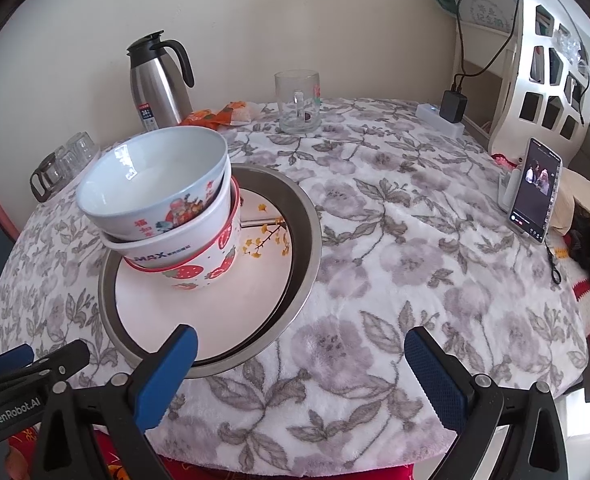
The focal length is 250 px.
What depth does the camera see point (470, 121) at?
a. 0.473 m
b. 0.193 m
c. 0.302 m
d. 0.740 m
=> a
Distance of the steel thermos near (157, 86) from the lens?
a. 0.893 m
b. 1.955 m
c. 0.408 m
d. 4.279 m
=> c
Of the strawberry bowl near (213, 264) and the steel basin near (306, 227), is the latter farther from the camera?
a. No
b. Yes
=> b
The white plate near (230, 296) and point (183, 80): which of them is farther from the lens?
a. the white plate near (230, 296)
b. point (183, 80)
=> b
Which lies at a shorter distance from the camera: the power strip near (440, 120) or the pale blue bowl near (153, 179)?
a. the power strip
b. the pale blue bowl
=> b
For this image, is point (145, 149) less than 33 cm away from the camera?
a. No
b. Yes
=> b
